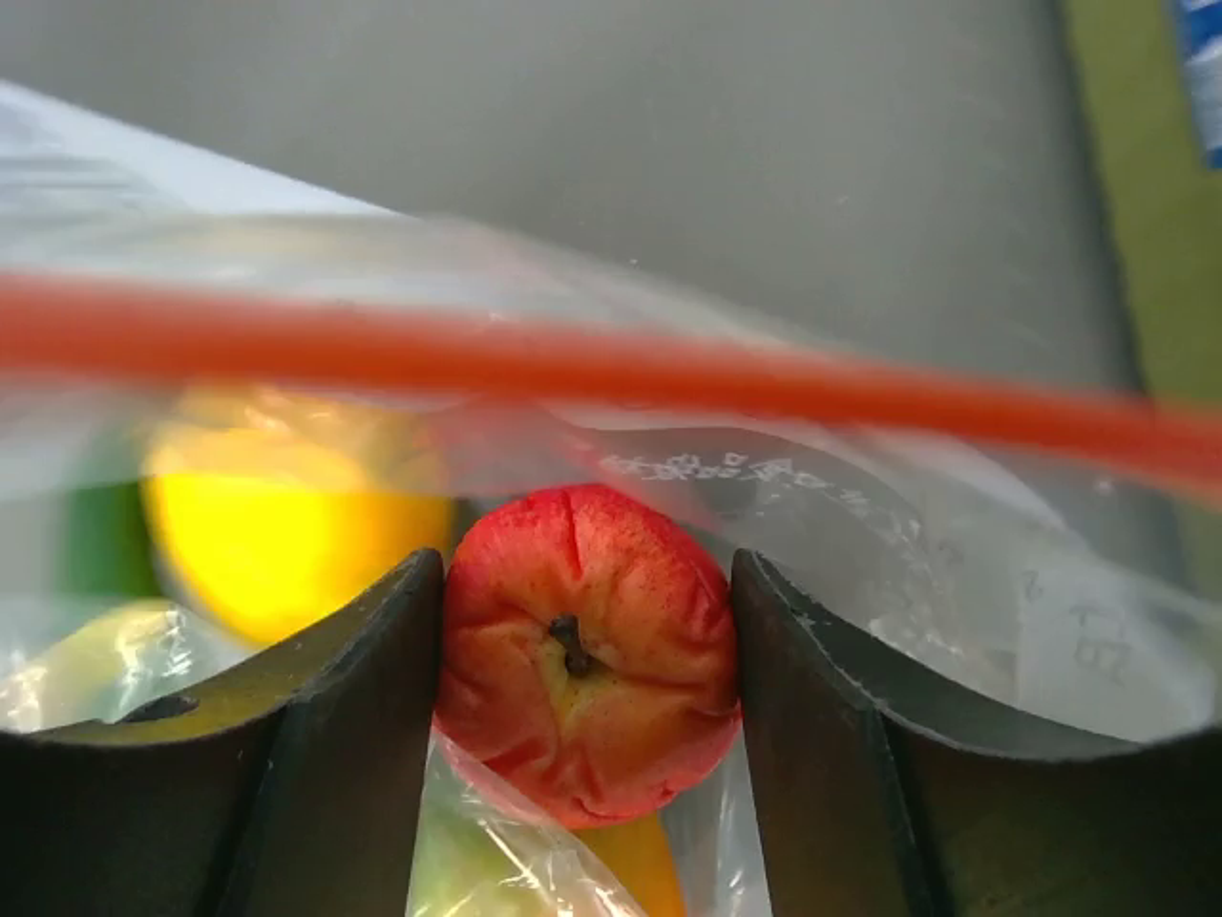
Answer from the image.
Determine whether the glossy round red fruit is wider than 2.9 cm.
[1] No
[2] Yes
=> 2
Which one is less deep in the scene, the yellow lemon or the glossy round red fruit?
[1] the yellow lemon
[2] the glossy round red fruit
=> 2
